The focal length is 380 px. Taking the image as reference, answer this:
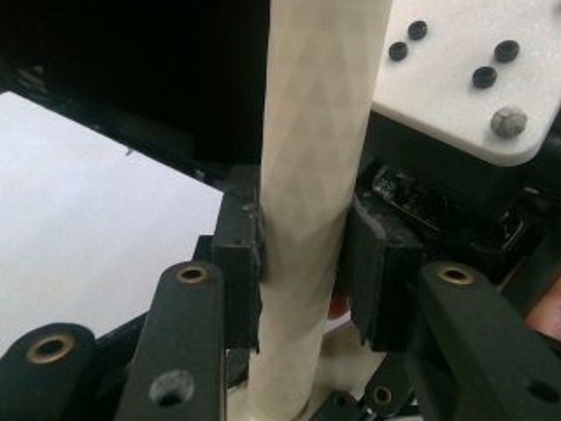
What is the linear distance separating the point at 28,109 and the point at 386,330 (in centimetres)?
36.2

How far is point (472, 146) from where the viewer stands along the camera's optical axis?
7.6 centimetres

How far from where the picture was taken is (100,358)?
0.060m

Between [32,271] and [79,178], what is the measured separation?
90 millimetres

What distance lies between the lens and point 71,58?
104.5cm

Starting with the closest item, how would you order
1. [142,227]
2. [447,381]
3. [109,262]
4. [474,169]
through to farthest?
[447,381] → [474,169] → [109,262] → [142,227]

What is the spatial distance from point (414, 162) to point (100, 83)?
45.98 inches

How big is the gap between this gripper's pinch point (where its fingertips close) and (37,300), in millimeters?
182

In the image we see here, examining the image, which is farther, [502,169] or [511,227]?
[511,227]

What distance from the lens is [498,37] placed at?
0.081 m

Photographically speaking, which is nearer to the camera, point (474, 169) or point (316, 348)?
point (474, 169)

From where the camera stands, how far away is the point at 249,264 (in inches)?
2.92

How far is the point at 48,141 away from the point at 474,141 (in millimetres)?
326

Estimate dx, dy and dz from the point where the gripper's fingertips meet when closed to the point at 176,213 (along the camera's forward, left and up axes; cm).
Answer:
(18.3, 8.6, 0.0)

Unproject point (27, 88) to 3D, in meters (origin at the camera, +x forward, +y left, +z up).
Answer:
(1.149, 0.799, 0.384)

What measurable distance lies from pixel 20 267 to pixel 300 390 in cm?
19.6

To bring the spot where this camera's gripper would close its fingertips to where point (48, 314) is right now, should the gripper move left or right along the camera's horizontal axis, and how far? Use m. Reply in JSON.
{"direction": "left", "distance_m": 0.135}

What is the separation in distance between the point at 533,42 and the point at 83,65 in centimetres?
120.8

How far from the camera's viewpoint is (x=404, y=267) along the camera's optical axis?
0.076m

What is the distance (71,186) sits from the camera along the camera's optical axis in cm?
27.8

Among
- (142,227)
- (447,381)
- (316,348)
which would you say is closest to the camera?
(447,381)

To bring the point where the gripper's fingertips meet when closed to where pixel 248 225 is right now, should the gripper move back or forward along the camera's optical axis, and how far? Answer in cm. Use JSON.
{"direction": "back", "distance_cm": 3.0}

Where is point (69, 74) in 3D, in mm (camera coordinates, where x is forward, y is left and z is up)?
(1077, 620, 399)

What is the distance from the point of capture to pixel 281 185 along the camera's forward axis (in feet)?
0.279

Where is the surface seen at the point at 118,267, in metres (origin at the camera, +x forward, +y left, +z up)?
(0.244, 0.107, -0.037)

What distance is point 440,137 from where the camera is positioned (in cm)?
8.1
